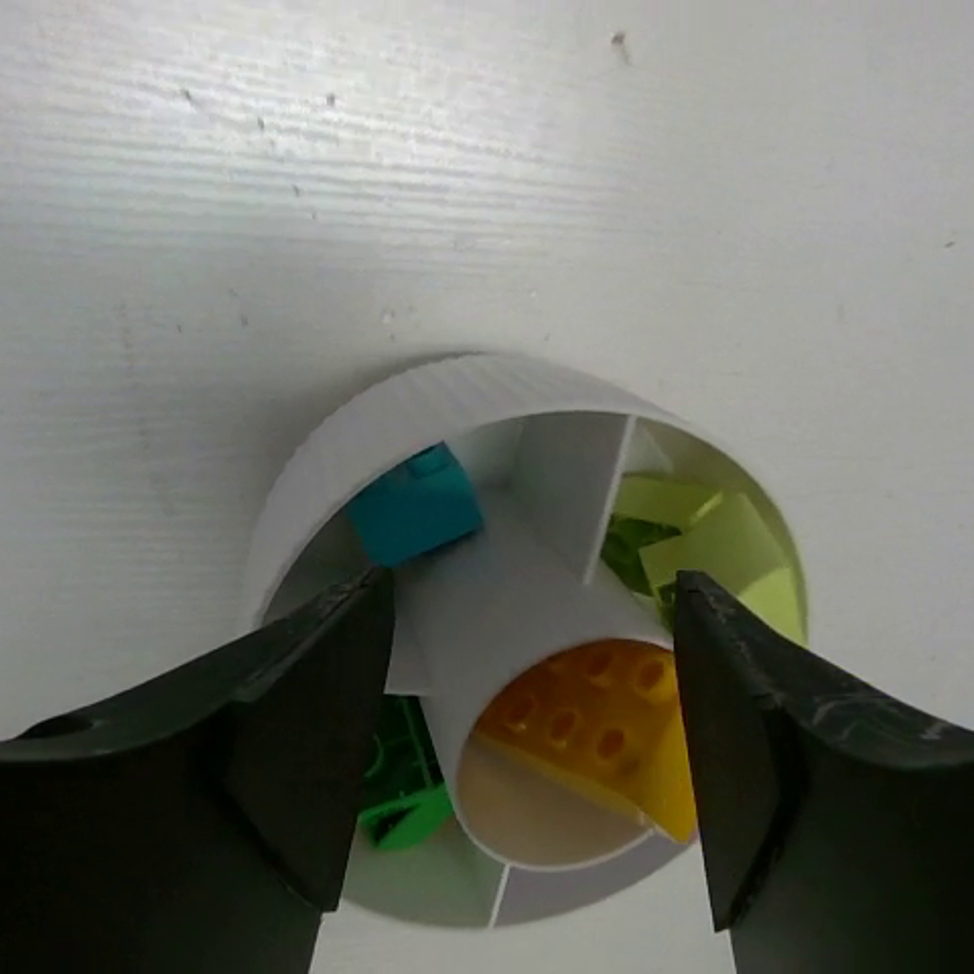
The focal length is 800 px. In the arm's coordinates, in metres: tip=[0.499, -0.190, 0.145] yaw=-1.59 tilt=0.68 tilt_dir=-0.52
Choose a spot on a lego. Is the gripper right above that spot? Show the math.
Lego: at (419, 508)
Spot straight below the gripper: (445, 483)
Error right in the image ≈ -0.008 m
Error up in the image ≈ -0.006 m
Image right, in the arm's axes = (cos(yaw), sin(yaw)) = (cos(-1.59), sin(-1.59)) = (-0.019, -1.000)
Image up, in the arm's axes = (-sin(yaw), cos(yaw)) = (1.000, -0.019)
Move = error right × image right + error up × image up = -0.008 × (-0.019, -1.000) + (-0.006) × (1.000, -0.019) = (-0.006, 0.008) m
Goal = tip + move = (0.499, -0.190) + (-0.006, 0.008) = (0.493, -0.182) m
Length of the move = √((-0.006)² + 0.008²) = 0.010 m
Lined up (within 0.02 m)? 0.010 < 0.02, so yes
